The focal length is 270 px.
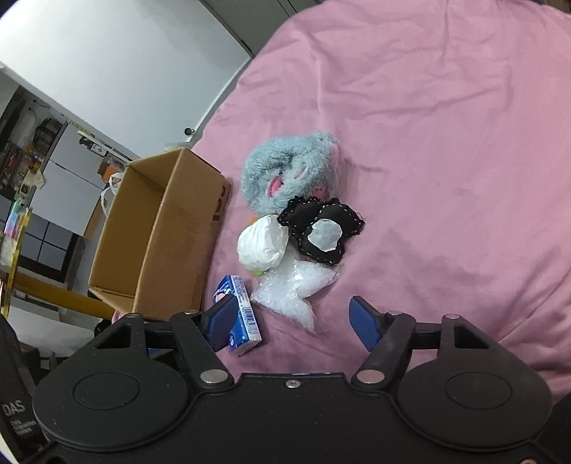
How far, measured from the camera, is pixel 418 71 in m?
0.247

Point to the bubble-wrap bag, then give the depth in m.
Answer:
(296, 285), 0.216 m

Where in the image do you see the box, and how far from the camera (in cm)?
[156,235], 24.7 cm

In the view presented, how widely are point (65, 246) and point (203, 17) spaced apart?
2587mm

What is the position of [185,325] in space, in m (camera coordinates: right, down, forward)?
(-0.037, 0.031, 0.083)

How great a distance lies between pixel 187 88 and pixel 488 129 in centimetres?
142.8

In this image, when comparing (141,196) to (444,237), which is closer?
(444,237)

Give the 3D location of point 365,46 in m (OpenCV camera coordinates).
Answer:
(0.104, -0.272, 0.304)

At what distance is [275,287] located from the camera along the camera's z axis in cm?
22.6

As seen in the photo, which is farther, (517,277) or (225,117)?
(225,117)

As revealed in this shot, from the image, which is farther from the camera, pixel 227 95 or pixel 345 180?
pixel 227 95

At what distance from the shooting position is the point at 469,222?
0.561 ft

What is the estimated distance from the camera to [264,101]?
0.380m

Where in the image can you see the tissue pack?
[242, 316]

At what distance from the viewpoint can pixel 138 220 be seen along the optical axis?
0.364 meters

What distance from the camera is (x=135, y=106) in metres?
1.015

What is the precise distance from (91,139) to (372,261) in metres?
1.585

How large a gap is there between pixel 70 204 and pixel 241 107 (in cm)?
227.4

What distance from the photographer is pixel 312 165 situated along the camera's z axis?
0.691 feet

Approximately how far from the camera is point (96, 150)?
116.3 cm
